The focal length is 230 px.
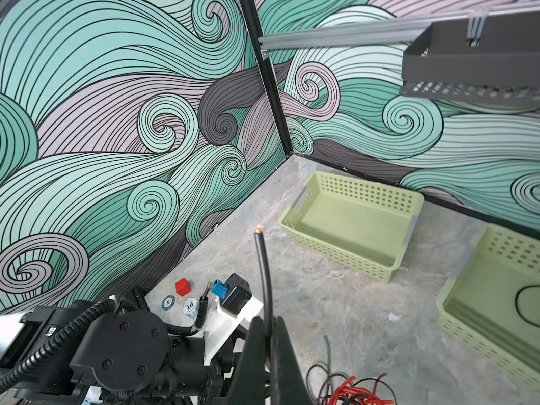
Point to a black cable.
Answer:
(263,274)

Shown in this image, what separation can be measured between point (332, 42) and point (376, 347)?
0.639 metres

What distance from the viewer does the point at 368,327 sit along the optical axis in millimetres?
475

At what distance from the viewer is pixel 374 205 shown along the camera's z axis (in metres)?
0.644

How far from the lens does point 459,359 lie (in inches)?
15.89

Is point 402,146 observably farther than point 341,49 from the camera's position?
Yes

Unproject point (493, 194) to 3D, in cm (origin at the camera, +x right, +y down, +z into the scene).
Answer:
(52.0, -1.8, 53.4)

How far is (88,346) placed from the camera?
0.188 m

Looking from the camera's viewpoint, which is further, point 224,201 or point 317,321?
point 224,201

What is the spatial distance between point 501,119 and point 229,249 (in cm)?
69.9

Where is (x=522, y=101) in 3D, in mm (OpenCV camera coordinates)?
(313, -118, 284)

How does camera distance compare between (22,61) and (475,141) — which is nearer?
(22,61)

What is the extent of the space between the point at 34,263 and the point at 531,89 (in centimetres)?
95.1

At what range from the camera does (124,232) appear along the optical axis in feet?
2.144

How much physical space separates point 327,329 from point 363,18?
0.633 m

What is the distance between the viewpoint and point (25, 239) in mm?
511

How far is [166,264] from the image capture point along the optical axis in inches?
30.87

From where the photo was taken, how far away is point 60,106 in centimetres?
47.3
